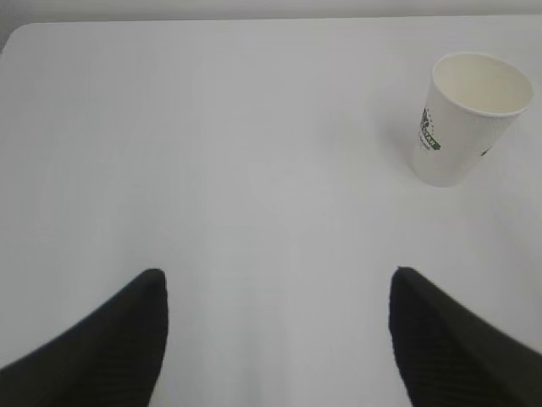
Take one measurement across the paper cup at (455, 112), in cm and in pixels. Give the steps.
Physical size ≈ 8.2 cm
Edge pixels: (429, 88), (493, 146)
Size in the image = √((493 - 429)² + (146 - 88)²) = 86 px
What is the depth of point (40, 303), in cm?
35.3
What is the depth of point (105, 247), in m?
0.387
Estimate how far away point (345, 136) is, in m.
0.484
